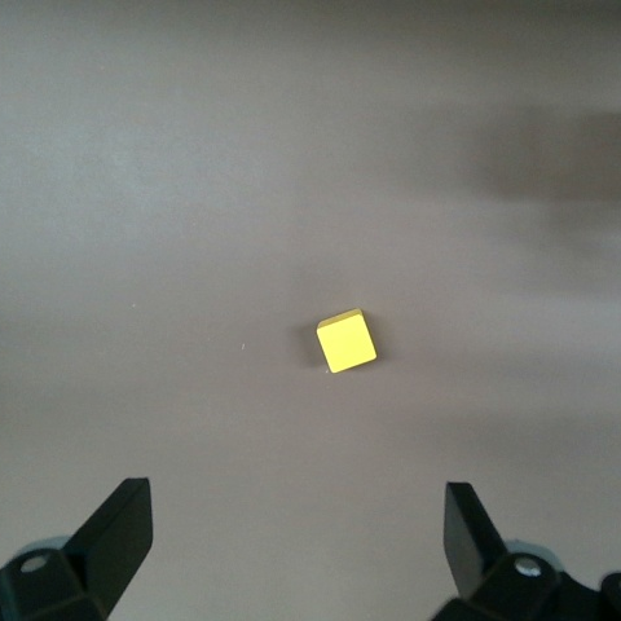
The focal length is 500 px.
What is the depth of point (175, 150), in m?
0.536
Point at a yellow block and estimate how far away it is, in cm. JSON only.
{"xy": [346, 339], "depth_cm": 50.8}
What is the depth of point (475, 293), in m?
0.550
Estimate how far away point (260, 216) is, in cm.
54.4
